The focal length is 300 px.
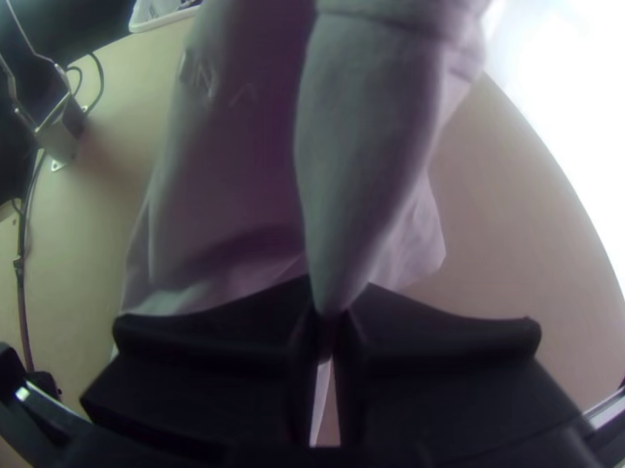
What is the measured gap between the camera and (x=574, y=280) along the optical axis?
0.26 meters

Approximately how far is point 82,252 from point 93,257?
0.02 meters

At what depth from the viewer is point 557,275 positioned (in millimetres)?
264

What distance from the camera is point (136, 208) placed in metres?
0.28

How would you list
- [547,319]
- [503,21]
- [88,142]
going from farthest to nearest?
[503,21] > [88,142] > [547,319]

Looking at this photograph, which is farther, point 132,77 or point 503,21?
point 503,21

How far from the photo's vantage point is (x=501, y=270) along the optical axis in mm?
268

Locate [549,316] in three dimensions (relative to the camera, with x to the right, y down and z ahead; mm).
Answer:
(261, 103, 246)

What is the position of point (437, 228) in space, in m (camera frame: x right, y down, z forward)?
(0.125, -0.004, 0.283)

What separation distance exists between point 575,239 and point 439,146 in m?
0.23

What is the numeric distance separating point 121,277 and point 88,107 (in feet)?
1.00

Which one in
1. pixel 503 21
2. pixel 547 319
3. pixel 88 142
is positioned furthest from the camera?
pixel 503 21

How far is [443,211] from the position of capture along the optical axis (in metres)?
0.29

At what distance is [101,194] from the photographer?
290 millimetres

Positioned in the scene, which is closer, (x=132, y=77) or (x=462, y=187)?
(x=462, y=187)

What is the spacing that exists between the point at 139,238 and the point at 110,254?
41 mm

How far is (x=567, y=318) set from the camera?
244 millimetres

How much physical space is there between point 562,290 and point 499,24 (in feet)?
2.11

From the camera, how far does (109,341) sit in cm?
23.3

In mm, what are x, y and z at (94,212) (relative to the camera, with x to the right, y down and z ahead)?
(-257, -16, 282)

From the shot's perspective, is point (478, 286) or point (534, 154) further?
point (534, 154)

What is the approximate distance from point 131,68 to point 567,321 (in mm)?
727

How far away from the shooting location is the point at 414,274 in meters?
0.26
